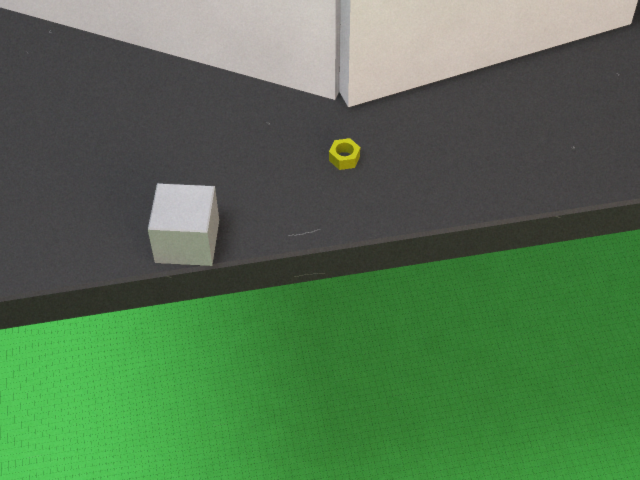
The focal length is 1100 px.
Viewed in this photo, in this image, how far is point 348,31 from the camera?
622mm

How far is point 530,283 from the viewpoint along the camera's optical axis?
172.5 cm

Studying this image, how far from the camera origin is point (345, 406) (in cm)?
159.7

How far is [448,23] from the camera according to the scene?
64.5 cm

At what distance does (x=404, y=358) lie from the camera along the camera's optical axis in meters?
1.65

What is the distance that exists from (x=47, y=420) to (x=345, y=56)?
1.09m

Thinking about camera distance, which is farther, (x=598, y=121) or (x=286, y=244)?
(x=598, y=121)

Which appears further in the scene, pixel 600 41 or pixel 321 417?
pixel 321 417

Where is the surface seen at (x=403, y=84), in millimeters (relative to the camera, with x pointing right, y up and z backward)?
(51, 95, -672)

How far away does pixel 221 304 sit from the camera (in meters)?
1.70

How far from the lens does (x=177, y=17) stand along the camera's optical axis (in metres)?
0.67

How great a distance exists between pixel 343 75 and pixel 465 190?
0.10 meters

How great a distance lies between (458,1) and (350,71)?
7.4cm

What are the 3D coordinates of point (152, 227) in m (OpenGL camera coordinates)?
(-0.088, 0.007, -0.578)

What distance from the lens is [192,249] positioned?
590 millimetres

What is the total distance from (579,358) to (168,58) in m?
1.10

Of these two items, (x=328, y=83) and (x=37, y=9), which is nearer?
(x=328, y=83)

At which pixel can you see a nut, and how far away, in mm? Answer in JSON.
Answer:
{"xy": [347, 148], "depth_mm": 647}
